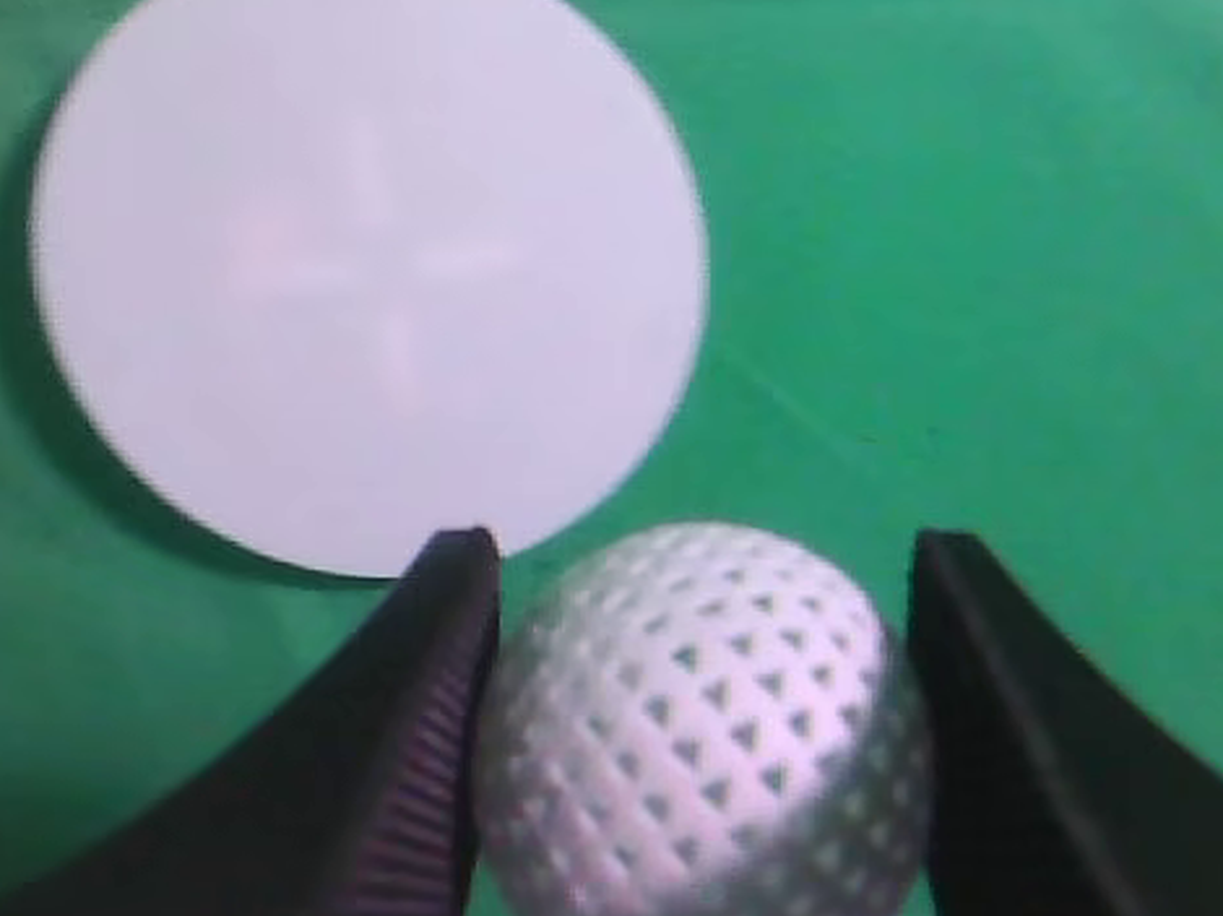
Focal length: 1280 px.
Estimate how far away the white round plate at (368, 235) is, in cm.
23.6
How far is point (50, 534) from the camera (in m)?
0.255
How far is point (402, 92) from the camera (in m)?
0.235
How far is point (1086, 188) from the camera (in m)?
0.240
